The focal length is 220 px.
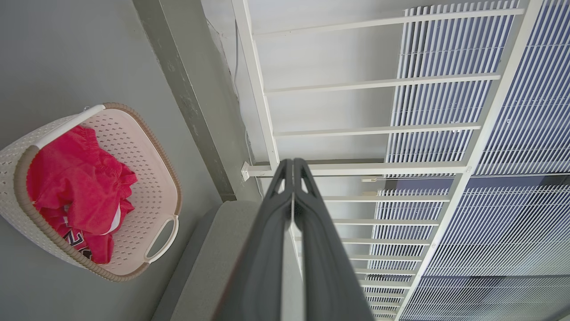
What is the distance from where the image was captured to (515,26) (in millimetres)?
586

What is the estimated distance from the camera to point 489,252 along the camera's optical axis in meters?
1.253

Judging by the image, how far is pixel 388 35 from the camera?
0.825 m

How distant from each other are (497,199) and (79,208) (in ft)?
5.101

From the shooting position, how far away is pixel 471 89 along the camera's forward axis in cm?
72.5

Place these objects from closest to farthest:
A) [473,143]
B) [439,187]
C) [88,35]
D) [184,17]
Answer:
[88,35]
[184,17]
[473,143]
[439,187]

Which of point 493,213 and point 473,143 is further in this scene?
point 493,213

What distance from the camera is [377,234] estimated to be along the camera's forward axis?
126.2 cm

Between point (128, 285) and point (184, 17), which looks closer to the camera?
point (128, 285)

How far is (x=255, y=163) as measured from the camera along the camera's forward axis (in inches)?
46.51

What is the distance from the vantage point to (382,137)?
105.6 cm

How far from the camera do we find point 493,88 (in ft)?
2.252

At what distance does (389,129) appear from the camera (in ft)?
2.656

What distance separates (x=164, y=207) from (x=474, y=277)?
1970 millimetres

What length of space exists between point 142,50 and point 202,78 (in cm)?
19.1

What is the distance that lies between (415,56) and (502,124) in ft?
1.688

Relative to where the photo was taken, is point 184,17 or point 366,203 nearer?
point 184,17

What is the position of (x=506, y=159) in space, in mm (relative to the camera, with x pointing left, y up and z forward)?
(-1002, -27, 926)

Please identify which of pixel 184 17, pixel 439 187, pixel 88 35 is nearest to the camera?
pixel 88 35

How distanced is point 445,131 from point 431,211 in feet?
1.573

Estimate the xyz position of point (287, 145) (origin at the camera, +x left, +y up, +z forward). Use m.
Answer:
(-0.018, 0.042, 1.155)

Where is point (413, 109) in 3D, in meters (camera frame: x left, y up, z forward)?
(-0.481, 0.161, 0.795)

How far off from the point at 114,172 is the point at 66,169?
0.327 ft
